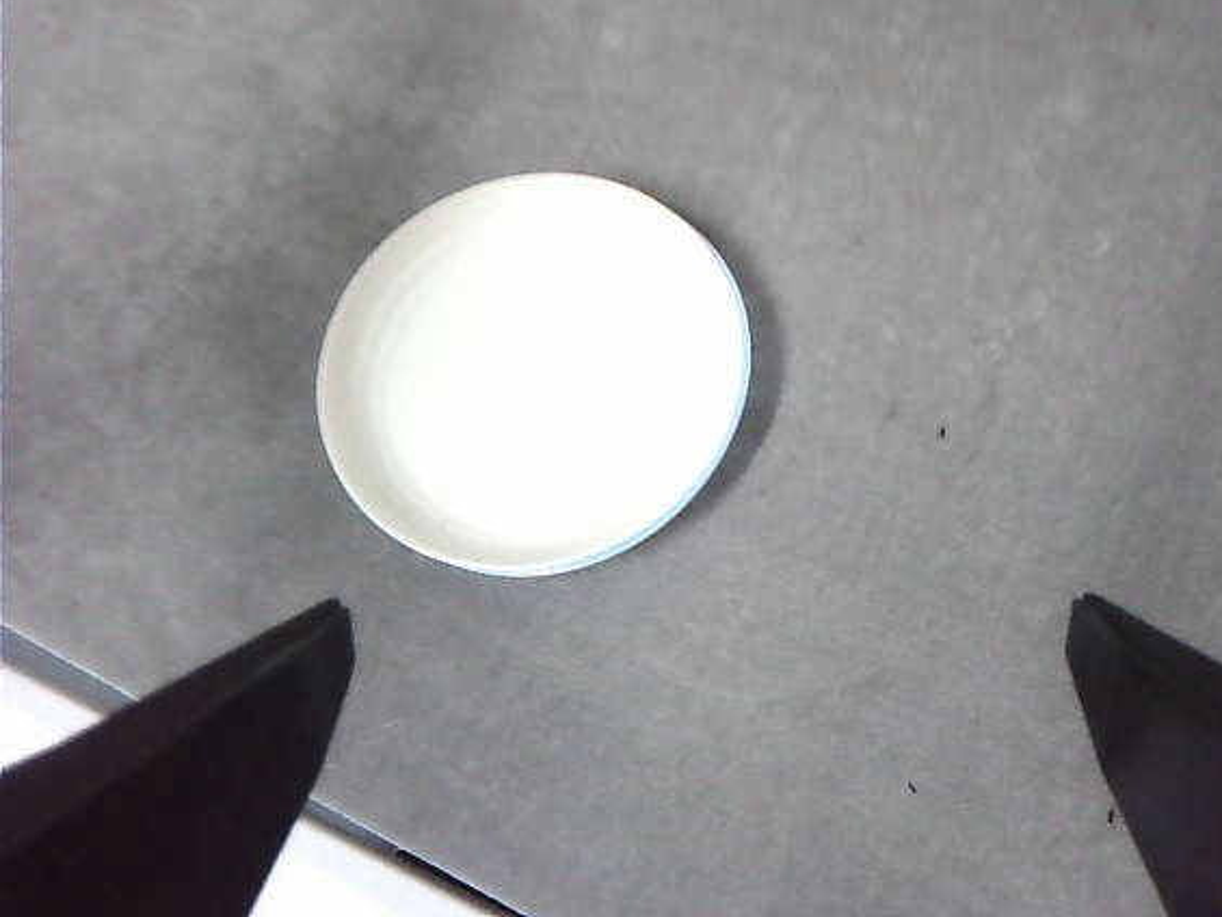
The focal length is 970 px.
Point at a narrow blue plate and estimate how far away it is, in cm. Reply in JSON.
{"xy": [719, 442], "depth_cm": 44.2}
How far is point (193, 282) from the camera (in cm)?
55.2
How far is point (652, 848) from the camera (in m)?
0.400
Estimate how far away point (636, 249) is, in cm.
48.3
